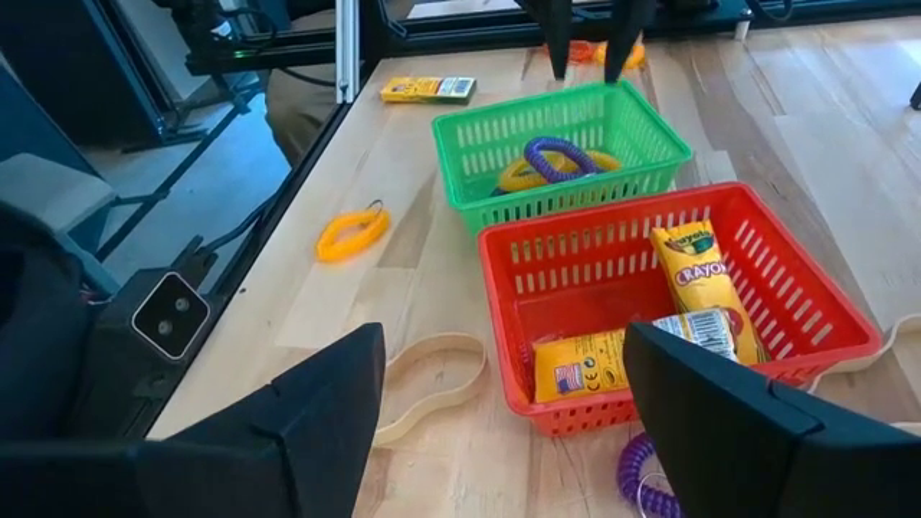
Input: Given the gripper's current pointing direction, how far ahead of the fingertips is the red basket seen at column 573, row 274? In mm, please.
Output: 168 mm
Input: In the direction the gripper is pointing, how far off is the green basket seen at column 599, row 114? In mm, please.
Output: 289 mm
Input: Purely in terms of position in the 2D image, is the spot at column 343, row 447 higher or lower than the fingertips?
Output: Lower
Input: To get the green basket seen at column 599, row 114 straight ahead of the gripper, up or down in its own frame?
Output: Up
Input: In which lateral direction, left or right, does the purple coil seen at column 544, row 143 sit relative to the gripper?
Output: Right
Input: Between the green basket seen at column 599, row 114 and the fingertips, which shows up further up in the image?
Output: The green basket seen at column 599, row 114
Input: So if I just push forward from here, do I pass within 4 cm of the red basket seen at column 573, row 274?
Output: Nope
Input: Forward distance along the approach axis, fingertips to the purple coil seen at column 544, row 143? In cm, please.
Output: 24.2 cm
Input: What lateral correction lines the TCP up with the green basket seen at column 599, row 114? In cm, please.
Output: 9.1 cm to the right
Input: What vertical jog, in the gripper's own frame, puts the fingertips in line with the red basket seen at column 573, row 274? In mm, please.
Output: 53 mm down
